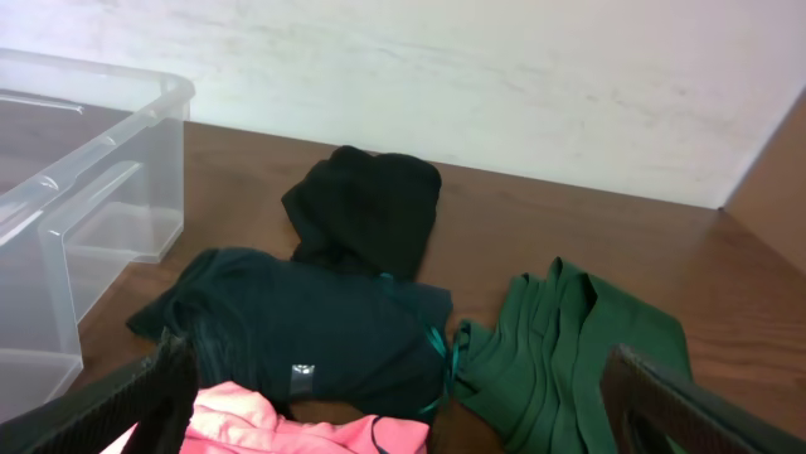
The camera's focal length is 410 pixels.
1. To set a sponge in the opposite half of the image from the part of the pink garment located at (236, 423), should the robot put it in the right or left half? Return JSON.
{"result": "right"}
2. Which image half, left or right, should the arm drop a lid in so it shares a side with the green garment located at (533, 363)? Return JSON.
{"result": "right"}
